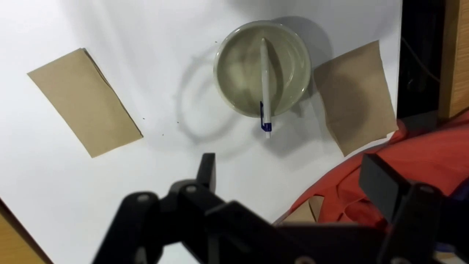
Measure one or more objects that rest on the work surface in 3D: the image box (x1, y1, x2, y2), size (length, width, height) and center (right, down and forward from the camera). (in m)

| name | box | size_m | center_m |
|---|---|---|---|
| beige ceramic bowl | [214, 21, 311, 117] | [0.132, 0.128, 0.051] | [0.039, -0.095, 0.399] |

